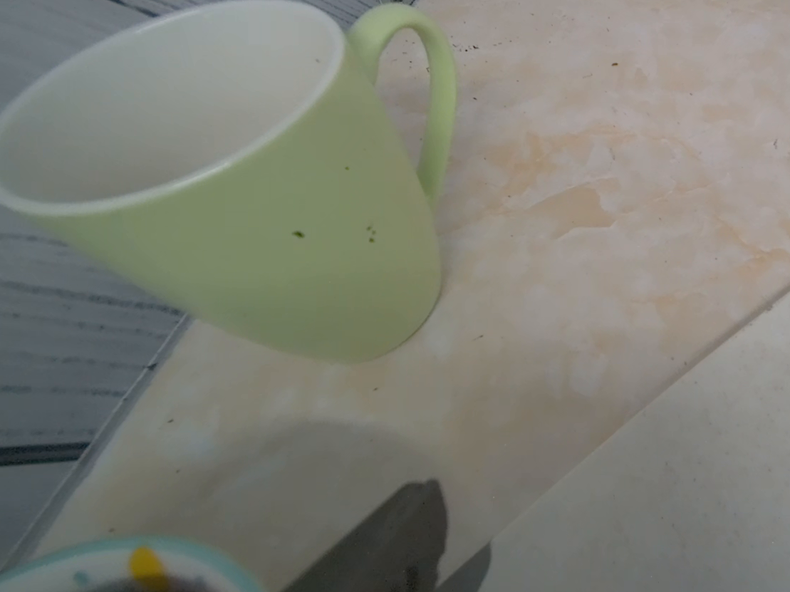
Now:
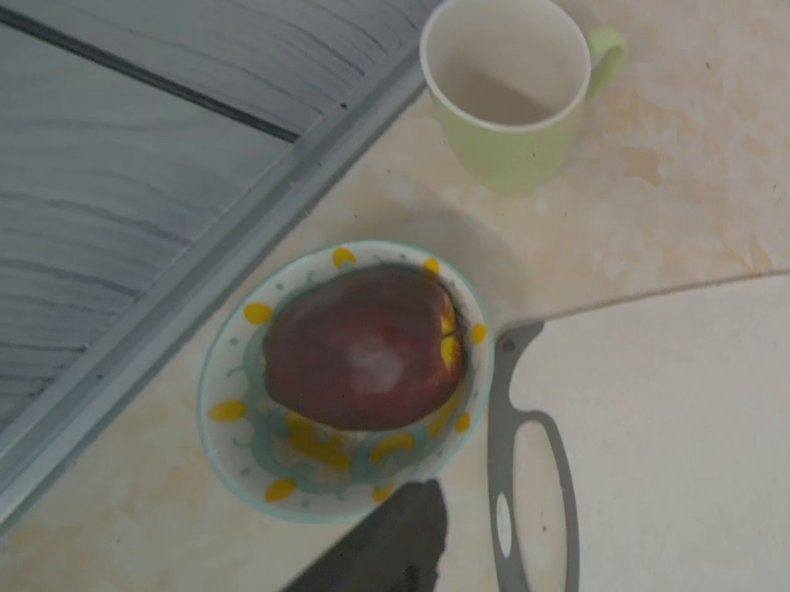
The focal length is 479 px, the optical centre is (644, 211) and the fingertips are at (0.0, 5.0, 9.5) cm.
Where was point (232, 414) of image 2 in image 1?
out of view
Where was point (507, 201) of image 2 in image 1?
[379, 365]
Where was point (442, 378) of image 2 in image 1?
out of view
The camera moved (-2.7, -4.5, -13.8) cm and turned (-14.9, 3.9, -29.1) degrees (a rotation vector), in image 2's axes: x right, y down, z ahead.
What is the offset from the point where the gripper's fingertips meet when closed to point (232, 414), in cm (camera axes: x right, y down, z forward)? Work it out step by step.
Match in image 1: out of view, so can't triangulate
Depth ≈ 20.4 cm
Right of the camera ≈ -17.7 cm
Down from the camera ≈ 8.1 cm
Offset = (right, down, depth) - fingertips = (-17.7, 8.1, 20.4) - (0.0, 5.0, 9.5) = (-17.7, 3.1, 10.9) cm
If I closed now, would that point be between the fingertips? no
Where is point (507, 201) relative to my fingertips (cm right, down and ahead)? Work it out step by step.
Match in image 1: (379, 365)
Lens distortion: small
Without the rotation = (379, 365) rotated by (14.9, -3.9, 29.1) degrees = (327, 86)
Disparity in x = 327 - 507 = -180 px
Pixels from centre = 327 - 644 = -317 px
Depth = (focal length · move right - pixels from centre · move ahead) / disparity = (479 · (-2.7) - (-317) · (-13.8)) / (-180) = (-1293.3 - 4374.6) / (-180) = -5667.9 / (-180) = 31.5 cm
Right of the camera = (x - centre x) · depth / focal length = (507 - 644) · 31.5 / 479 = -9.0 cm
Down from the camera = (y - centre y) · depth / focal length = (201 - 211) · 31.5 / 479 = -0.7 cm
Offset = (right, down, depth) - fingertips = (-9.0, -0.7, 31.5) - (0.0, 5.0, 9.5) = (-9.0, -5.7, 22.0) cm
If I closed now, would that point be between the fingertips? no
